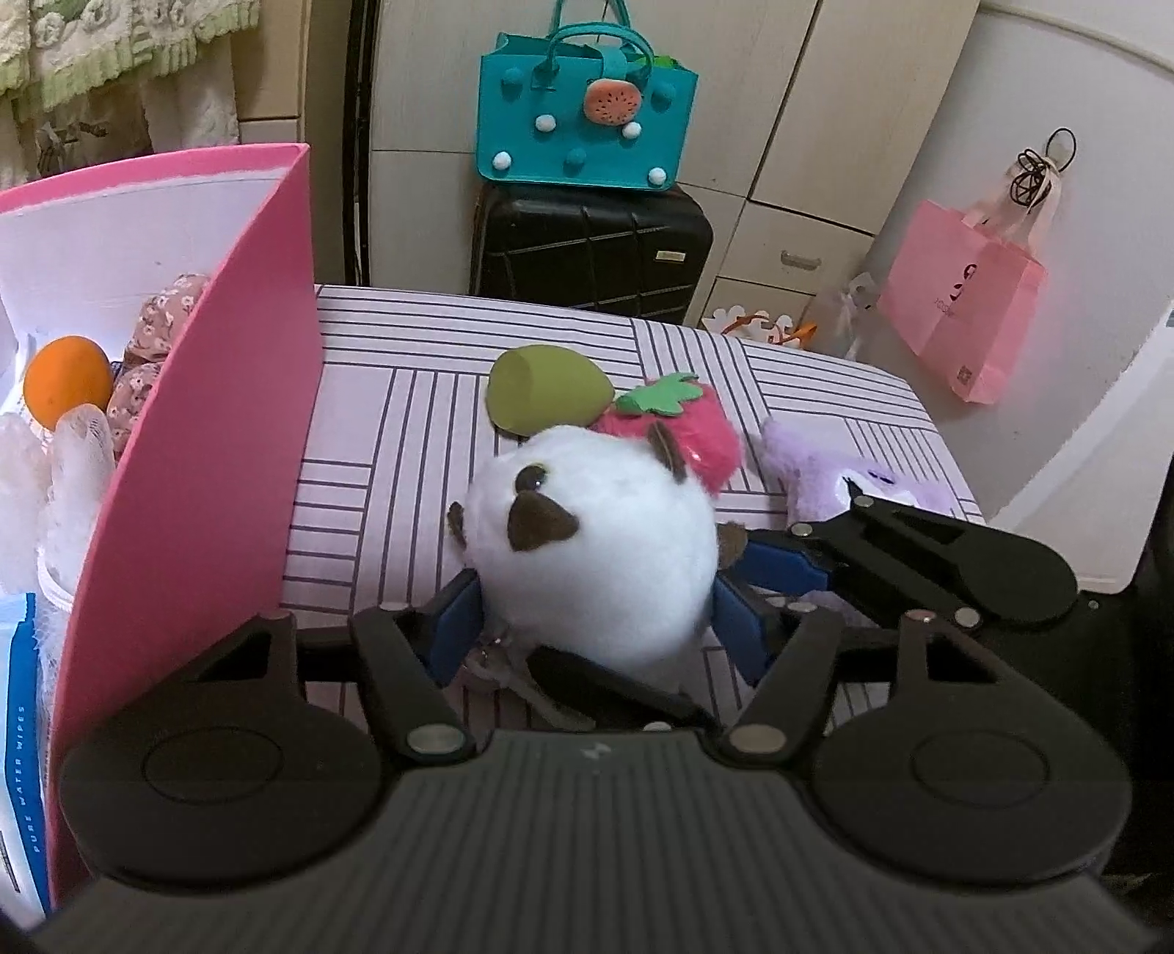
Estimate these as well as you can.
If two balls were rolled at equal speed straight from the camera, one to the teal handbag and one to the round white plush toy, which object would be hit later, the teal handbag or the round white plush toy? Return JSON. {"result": "the teal handbag"}
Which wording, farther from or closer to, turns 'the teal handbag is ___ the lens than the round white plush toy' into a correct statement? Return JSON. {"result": "farther from"}
